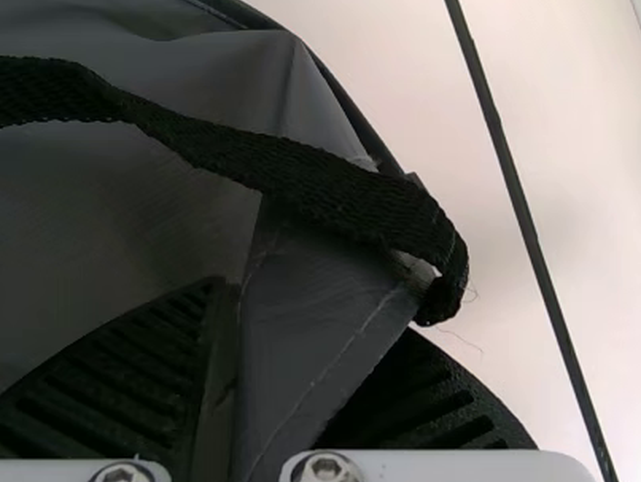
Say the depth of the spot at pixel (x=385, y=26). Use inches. 18.7 inches
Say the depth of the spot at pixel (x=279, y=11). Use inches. 16.6 inches
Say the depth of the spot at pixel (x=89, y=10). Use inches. 11.4 inches
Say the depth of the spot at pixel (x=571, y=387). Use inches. 19.7 inches
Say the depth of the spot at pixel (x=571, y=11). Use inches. 24.5 inches
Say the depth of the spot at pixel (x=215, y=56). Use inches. 12.4 inches
